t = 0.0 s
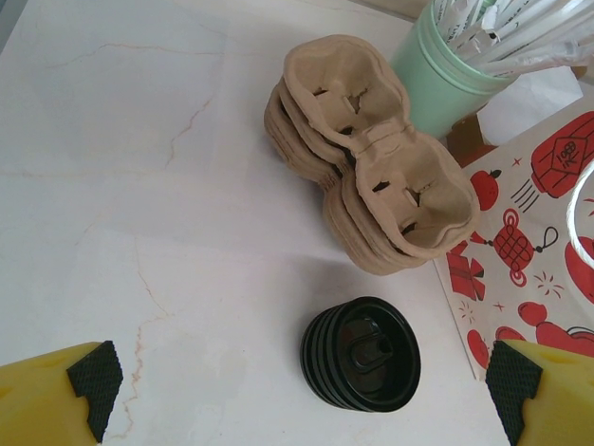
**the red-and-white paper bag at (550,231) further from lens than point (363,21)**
No.

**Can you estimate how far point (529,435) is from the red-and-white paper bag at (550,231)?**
24.9 cm.

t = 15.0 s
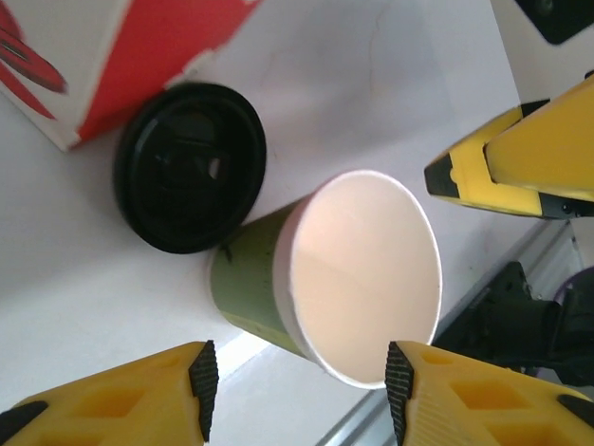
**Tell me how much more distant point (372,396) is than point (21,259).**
11.9 cm.

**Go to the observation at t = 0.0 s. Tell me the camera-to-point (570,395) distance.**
6.6 cm.

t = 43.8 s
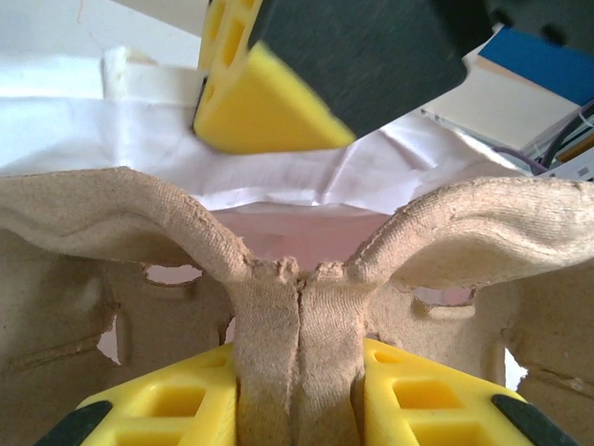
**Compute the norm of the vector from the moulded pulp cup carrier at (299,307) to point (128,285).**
6.9 cm.

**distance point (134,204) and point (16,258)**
4.9 cm.

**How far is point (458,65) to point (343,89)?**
3.1 cm.

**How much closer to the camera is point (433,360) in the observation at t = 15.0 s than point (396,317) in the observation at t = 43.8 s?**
2.5 cm.

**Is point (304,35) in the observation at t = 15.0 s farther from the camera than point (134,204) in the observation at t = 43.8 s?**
Yes.

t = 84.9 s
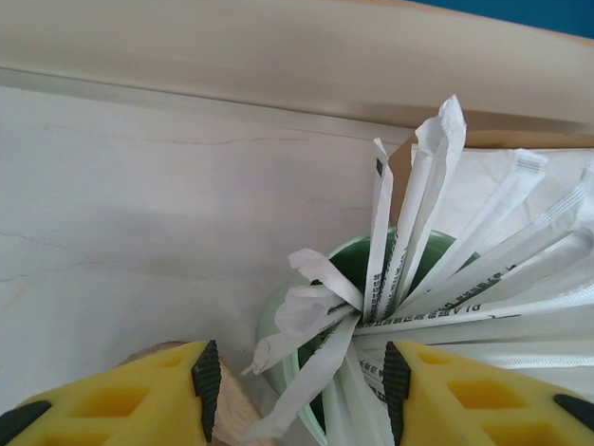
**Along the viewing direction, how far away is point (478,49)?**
28.1 cm.

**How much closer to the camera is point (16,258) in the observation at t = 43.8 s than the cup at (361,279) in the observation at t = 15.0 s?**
9.6 cm.

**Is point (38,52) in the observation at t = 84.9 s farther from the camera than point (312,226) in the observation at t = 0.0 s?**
No.

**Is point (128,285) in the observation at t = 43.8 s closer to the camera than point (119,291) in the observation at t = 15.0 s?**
Yes.

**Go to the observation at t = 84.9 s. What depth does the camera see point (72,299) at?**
27.0 cm.

